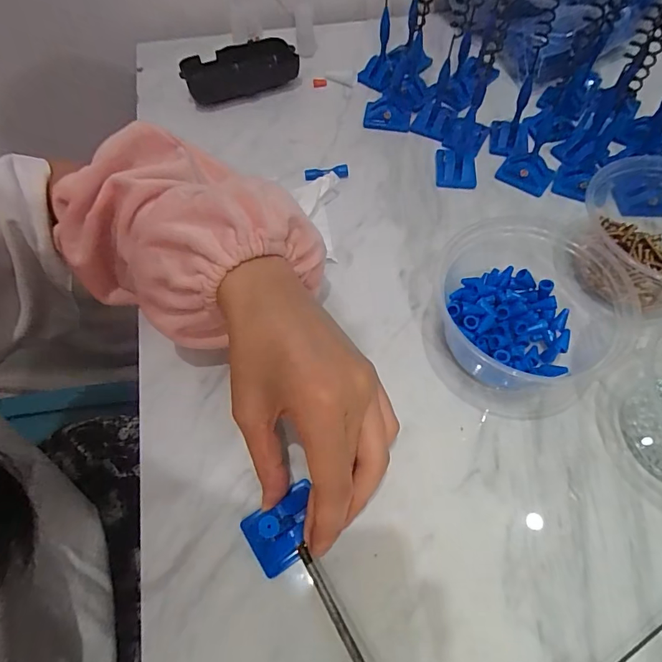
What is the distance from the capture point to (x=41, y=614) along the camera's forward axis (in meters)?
0.289

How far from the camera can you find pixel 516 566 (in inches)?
8.82

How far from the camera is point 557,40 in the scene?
1.347 ft

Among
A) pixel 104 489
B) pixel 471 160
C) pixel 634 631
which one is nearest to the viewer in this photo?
pixel 634 631

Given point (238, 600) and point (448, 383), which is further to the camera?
point (448, 383)

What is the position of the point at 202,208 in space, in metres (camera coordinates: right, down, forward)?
(-0.067, -0.064, 0.229)

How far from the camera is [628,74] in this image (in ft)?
1.244

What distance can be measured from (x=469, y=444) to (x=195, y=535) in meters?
0.169

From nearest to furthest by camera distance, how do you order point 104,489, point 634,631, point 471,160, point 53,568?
point 634,631 → point 53,568 → point 471,160 → point 104,489

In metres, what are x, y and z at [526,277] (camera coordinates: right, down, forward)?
(0.135, -0.037, 0.288)

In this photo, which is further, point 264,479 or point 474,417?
point 474,417

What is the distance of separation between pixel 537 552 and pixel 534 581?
0.049 ft

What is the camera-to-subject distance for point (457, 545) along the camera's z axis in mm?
231

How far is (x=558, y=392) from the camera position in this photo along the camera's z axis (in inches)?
10.75

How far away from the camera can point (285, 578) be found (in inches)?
8.80

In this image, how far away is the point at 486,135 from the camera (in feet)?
1.302

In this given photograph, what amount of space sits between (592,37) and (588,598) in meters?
0.463

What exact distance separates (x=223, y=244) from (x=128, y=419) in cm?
35.4

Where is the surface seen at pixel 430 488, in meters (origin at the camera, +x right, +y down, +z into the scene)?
(0.059, 0.094, 0.246)

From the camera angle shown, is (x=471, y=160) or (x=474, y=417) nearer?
(x=474, y=417)

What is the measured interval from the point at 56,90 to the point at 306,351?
54.5 cm

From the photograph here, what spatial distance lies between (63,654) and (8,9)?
23.86 inches

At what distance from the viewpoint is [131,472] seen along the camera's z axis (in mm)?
452
